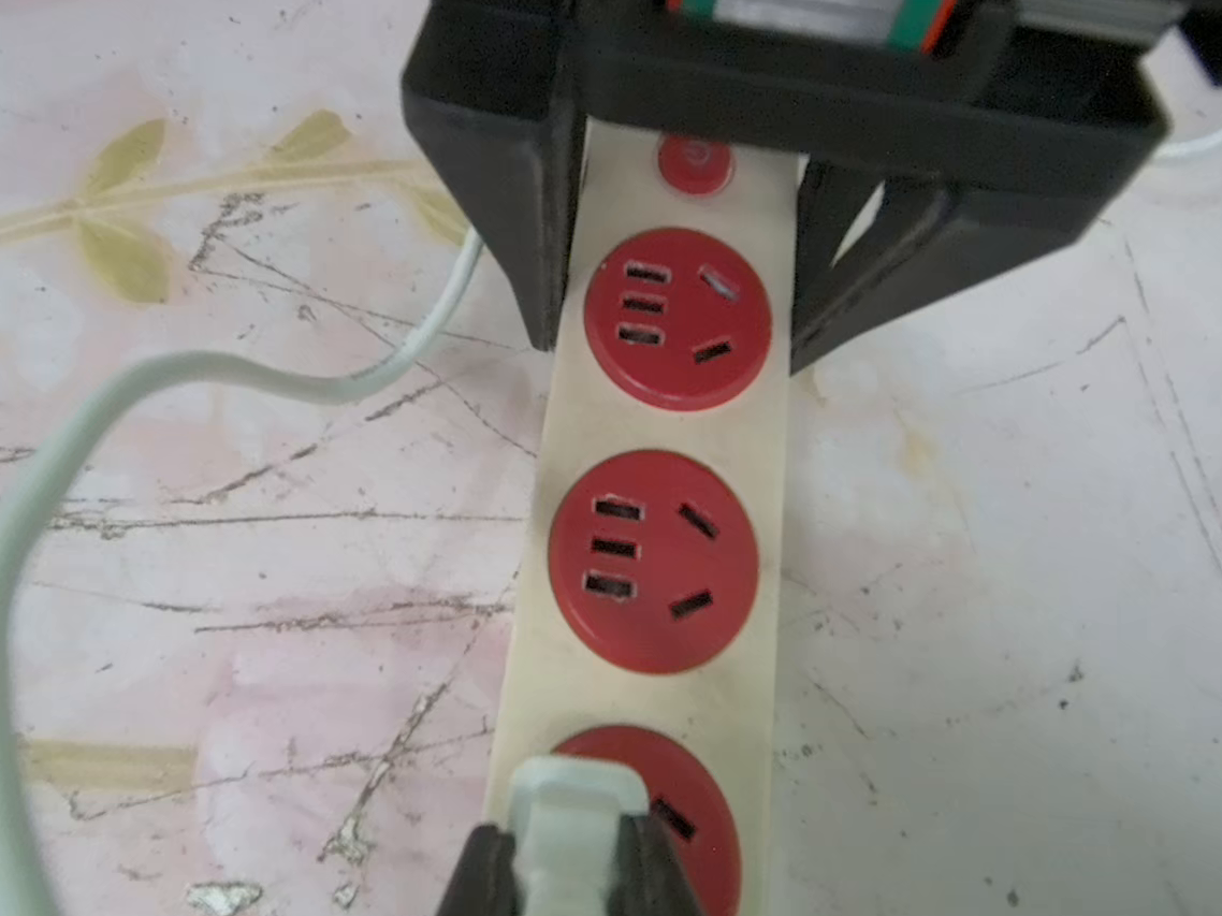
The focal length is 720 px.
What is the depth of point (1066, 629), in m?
0.162
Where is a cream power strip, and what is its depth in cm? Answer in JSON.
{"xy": [660, 440], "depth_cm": 13.8}
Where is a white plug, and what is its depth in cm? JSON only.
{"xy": [575, 822], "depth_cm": 8.9}
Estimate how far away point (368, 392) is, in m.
0.173
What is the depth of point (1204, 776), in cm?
15.4
